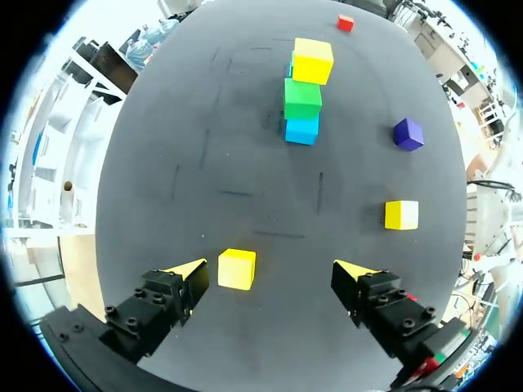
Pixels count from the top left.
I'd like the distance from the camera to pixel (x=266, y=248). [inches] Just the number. 6.6
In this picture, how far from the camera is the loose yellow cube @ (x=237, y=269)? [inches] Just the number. 5.5
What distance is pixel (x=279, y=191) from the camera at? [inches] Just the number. 6.8
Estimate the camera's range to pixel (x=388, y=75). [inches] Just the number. 7.2
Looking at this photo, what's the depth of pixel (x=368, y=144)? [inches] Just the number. 6.8
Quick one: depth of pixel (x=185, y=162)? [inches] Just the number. 7.1
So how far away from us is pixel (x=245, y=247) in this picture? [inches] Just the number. 6.6
